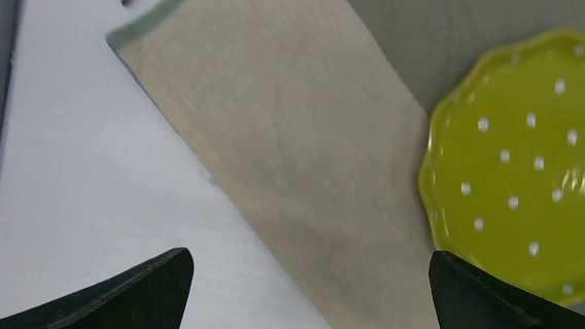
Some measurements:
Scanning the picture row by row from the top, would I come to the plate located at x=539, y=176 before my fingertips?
yes

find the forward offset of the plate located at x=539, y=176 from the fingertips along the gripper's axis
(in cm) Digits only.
13

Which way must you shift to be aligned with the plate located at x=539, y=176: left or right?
right

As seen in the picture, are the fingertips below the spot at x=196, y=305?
no

